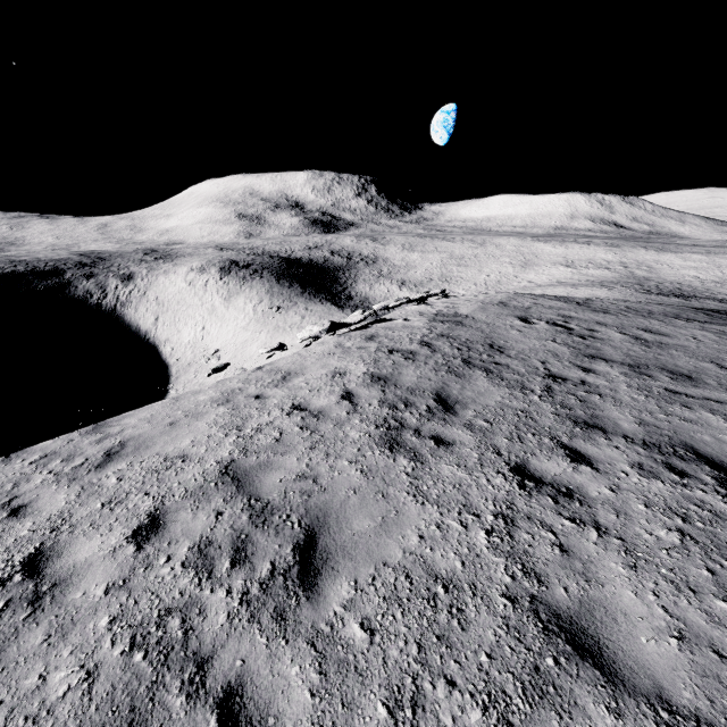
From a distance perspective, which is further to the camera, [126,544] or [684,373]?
[684,373]

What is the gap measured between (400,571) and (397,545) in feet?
1.04

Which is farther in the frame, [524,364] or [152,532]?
[524,364]

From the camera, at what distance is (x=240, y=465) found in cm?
530

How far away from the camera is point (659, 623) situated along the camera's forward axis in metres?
3.14

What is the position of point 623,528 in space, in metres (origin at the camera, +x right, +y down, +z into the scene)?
(2.95, 1.88, 4.12)

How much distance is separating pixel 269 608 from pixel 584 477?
168 inches

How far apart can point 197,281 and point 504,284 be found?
61.8m

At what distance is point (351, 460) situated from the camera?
5375 millimetres

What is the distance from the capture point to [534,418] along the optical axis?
6.51m

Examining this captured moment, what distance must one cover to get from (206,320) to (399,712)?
7130cm

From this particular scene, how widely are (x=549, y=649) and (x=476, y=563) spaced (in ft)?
2.88

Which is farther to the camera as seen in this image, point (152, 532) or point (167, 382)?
point (167, 382)

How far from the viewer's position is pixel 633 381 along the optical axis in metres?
8.05

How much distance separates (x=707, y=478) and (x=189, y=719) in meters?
6.41

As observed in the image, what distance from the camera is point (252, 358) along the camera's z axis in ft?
182

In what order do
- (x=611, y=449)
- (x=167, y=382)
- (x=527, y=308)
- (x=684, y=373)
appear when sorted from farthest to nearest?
(x=167, y=382)
(x=527, y=308)
(x=684, y=373)
(x=611, y=449)

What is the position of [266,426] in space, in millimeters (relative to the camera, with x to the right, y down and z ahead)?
(-1718, 1115, 6430)

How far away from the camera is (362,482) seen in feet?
16.1

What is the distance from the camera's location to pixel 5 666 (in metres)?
2.87

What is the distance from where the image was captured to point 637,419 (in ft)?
21.1

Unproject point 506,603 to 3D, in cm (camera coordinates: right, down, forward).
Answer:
(130, 219, 332)

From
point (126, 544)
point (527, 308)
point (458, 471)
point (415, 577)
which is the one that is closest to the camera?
point (415, 577)
